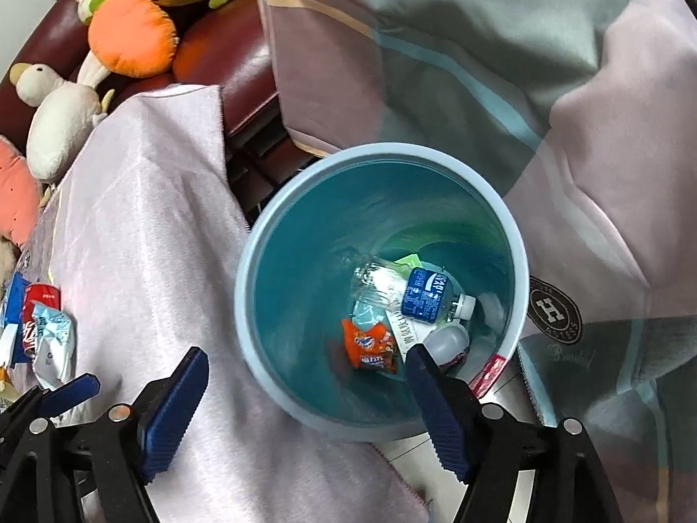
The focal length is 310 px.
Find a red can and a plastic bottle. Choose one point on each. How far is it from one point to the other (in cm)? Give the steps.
Red can: at (42, 296), depth ≈ 29.1 cm
Plastic bottle: at (422, 294), depth ≈ 34.1 cm
Difference across the image ≈ 47.8 cm
Depth difference = 34.1 - 29.1 = 5.0 cm
Distance = sqrt(difference across the image^2 + depth difference^2) = sqrt(47.8^2 + 5.0^2) = 48.1 cm
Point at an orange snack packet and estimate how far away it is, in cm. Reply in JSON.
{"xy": [372, 349], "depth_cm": 39.5}
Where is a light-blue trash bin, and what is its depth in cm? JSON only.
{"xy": [391, 201], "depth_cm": 29.1}
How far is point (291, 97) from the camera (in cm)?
32.9
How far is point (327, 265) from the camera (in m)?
0.37
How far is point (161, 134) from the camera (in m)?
0.36
